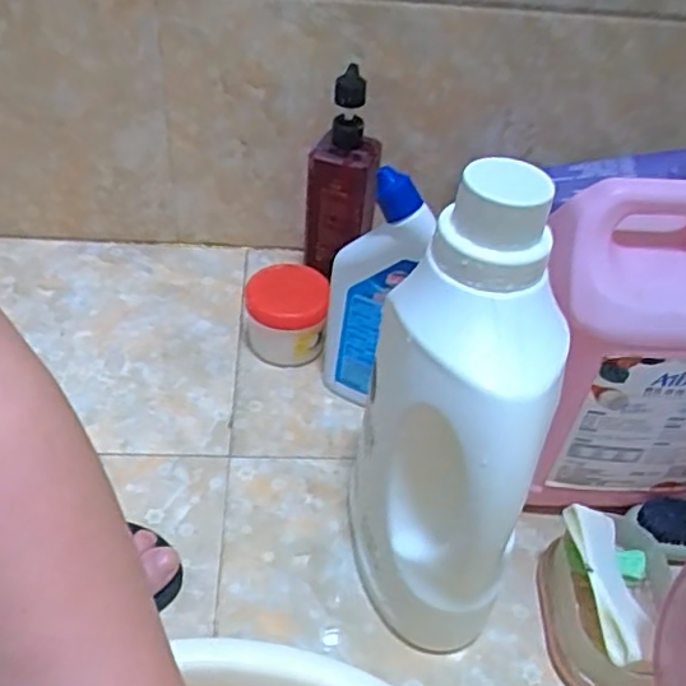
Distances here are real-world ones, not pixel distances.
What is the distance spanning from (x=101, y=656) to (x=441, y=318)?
0.238m

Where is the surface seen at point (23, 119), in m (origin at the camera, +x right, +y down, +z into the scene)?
(-0.317, -0.222, 0.709)

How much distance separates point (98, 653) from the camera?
10.05 inches

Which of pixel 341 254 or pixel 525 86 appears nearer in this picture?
pixel 341 254

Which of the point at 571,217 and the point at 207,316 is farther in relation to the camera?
the point at 207,316

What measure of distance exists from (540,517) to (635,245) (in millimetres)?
237

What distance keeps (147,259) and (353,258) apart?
308 mm

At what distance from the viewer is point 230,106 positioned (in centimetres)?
71.9

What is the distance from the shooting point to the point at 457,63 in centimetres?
71.7

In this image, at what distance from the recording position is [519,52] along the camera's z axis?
0.706 metres

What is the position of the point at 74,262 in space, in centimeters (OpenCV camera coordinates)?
(-29.3, -8.8, 78.1)

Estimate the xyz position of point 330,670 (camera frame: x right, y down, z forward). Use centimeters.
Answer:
(-0.6, 16.1, 35.2)

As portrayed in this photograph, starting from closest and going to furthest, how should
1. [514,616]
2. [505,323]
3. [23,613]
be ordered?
[23,613] → [505,323] → [514,616]

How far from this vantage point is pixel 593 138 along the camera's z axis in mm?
727

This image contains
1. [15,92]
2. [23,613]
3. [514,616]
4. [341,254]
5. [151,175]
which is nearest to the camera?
[23,613]

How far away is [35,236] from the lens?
0.790 meters

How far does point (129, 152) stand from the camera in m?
0.745

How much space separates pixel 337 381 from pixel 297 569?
7.36 inches

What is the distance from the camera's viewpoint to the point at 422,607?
0.498 m

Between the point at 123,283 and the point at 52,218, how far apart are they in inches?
4.39

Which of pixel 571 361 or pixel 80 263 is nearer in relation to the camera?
pixel 571 361

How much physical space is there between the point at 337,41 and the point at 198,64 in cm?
13.6

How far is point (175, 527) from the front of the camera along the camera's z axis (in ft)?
1.844
